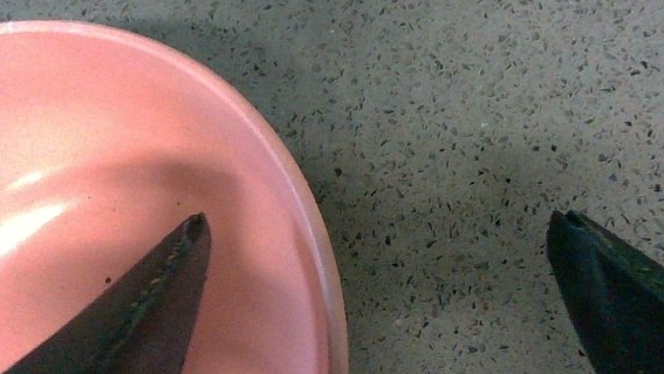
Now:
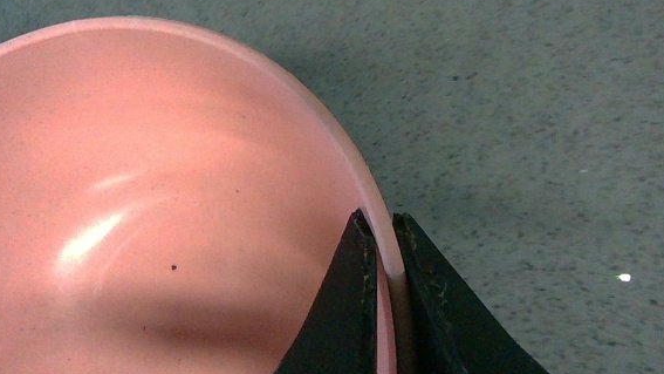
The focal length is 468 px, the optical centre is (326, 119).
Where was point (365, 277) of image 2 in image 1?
on the gripper
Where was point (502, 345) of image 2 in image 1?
on the gripper
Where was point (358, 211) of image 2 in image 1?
on the gripper
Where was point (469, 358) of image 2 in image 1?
on the gripper
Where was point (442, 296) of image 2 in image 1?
on the gripper
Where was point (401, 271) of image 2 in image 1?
on the gripper
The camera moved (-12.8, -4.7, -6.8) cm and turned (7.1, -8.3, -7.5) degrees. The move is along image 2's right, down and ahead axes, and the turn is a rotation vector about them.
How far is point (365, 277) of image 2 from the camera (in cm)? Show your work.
In image 1: it moves with the camera, so can't triangulate
Estimated depth ≈ 7.6 cm
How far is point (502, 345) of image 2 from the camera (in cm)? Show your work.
In image 1: it moves with the camera, so can't triangulate
Estimated depth ≈ 6.3 cm
